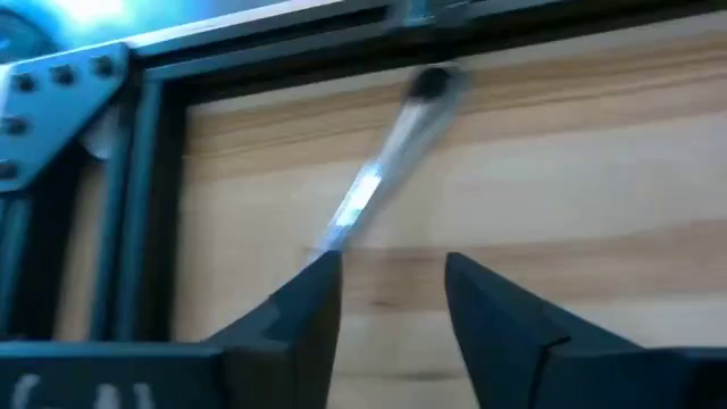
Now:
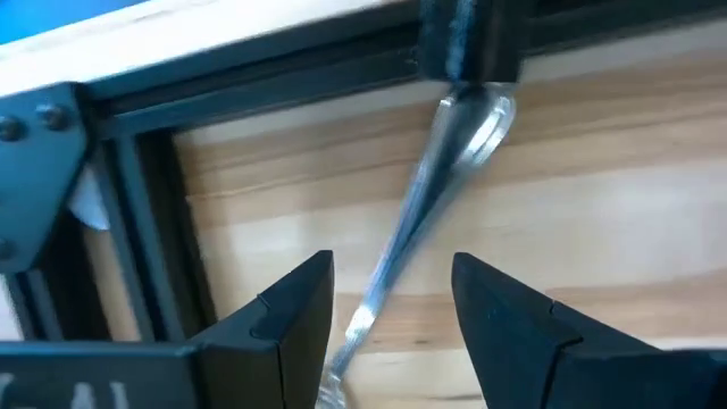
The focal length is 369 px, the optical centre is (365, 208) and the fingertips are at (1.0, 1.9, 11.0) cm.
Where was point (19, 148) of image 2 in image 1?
[63, 89]
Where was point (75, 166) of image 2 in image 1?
[101, 104]
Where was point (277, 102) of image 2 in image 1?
[278, 69]
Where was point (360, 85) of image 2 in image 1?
[345, 52]
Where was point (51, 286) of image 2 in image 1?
[32, 213]
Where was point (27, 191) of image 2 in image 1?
[53, 123]
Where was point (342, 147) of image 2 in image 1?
[326, 115]
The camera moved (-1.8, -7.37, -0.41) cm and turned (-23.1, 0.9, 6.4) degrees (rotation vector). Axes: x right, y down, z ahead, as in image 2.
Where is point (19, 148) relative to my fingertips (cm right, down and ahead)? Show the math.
Match in image 1: (63, 89)
Lens distortion: small
Corrected for the turn = (63, 89) rotated by (23.1, -0.9, -6.4) degrees = (-44, -66)
Disparity in y = -66 − 148 = -214 px
Pixels from centre = -66 − 208 = -274 px
Depth = (focal length × move down − pixels from centre × move ahead) / disparity = (369 × (-7.37) − (-274) × (-0.41)) / (-214) = (-2719.53 − 112.34) / (-214) = -2831.87 / (-214) = 13.2 cm
Right of the camera = (x − centre x) × depth / focal length = (19 − 365) × 13.2 / 369 = -12.4 cm
Down from the camera = (y − centre y) × depth / focal length = (148 − 208) × 13.2 / 369 = -2.1 cm
From the fingertips = (right, down, depth) − fingertips = (-12.4, -2.1, 13.2) − (1.0, 1.9, 11.0) = (-13.4, -4.0, 2.2) cm
Would the fingertips close on that exact spot? no
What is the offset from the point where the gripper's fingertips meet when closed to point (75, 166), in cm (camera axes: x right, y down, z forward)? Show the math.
Match in image 1: (101, 104)
Lens distortion: small
Corrected for the turn = (101, 104) rotated by (23.1, -0.9, -6.4) degrees = (12, -50)
Disparity in y = -50 − 166 = -216 px
Pixels from centre = -50 − 208 = -258 px
Depth = (focal length × move down − pixels from centre × move ahead) / disparity = (369 × (-7.37) − (-258) × (-0.41)) / (-216) = (-2719.53 − 105.78) / (-216) = -2825.31 / (-216) = 13.1 cm
Right of the camera ≈ -10.5 cm
Down from the camera ≈ -1.5 cm
From the fingertips = (right, down, depth) − fingertips = (-10.5, -1.5, 13.1) − (1.0, 1.9, 11.0) = (-11.5, -3.4, 2.1) cm
Would the fingertips close on that exact spot? no
